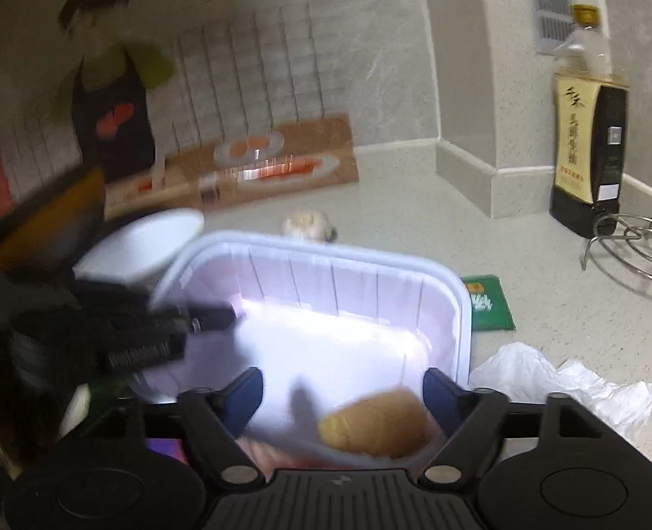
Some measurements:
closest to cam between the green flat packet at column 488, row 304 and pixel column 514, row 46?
The green flat packet at column 488, row 304 sits closer.
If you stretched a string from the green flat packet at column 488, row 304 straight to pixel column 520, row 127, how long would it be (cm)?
Approximately 24.8 centimeters.
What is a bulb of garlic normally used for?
Flavouring food.
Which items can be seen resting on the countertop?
A plastic basket, a white bowl, a garlic bulb, a dark bottle, a green packet, a crumpled white plastic bag and a metal wire rack.
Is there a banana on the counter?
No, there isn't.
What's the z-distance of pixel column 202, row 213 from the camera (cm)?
Roughly 57.2 centimeters.
